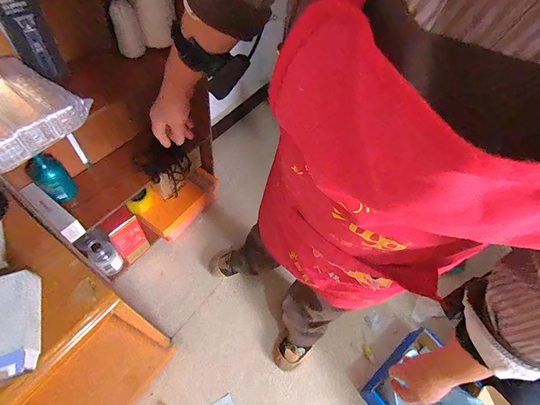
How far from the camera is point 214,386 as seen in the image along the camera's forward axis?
3.098ft

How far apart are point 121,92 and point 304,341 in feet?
2.94

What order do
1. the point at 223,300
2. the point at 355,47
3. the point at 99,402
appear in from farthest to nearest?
the point at 223,300 → the point at 99,402 → the point at 355,47

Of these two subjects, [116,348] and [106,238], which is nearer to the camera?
[116,348]

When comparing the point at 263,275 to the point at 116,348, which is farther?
the point at 263,275

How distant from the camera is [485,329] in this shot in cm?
32.8

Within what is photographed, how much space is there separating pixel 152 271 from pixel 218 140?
71.1cm

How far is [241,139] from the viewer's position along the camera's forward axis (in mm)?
1555

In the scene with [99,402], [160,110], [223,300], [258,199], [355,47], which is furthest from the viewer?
[258,199]

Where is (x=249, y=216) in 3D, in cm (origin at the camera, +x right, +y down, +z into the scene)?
(-9.2, 6.1, 135.2)

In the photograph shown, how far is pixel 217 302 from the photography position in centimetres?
106.9

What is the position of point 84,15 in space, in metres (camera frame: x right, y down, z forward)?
(-0.382, -0.385, 0.620)

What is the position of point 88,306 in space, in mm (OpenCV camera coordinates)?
(-244, 140, 405)

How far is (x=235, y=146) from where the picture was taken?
1532 millimetres

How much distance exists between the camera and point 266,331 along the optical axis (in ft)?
3.48

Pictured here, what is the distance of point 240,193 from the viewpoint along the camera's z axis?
142.9 centimetres

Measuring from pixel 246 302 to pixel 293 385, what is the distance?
30.4 cm

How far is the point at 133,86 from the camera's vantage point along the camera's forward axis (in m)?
0.78

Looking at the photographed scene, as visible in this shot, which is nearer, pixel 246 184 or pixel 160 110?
pixel 160 110

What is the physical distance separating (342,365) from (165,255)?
0.74 metres

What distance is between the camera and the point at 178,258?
1.15 m

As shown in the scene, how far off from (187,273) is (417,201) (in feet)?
3.52

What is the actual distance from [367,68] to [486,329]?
329 mm
